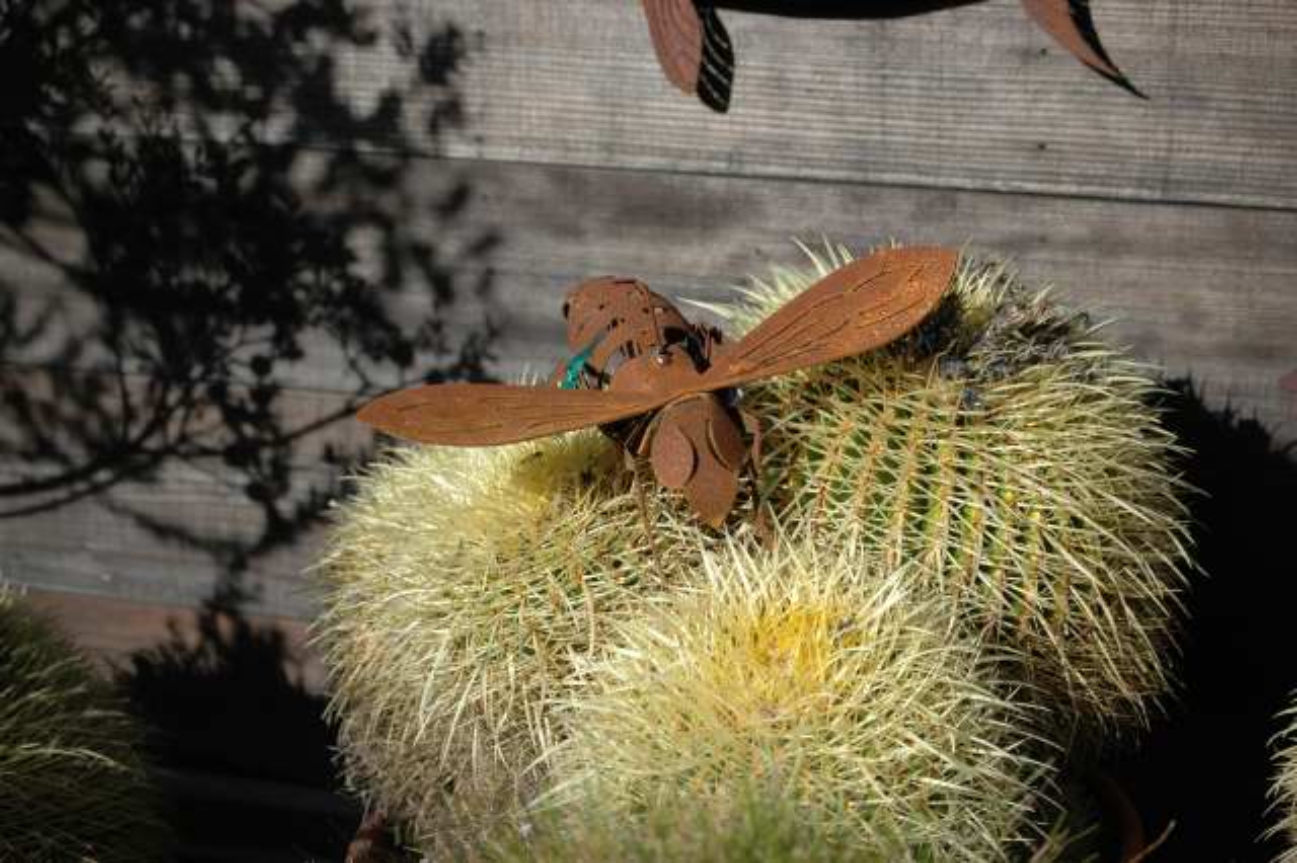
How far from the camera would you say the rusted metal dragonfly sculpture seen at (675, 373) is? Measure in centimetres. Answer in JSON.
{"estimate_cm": 124.6}
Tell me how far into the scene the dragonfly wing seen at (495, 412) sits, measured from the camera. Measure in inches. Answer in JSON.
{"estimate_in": 48.5}
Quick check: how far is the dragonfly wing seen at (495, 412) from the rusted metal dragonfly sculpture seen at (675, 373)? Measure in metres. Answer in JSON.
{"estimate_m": 0.109}
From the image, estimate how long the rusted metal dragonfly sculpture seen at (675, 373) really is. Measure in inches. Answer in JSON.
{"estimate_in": 13.6}
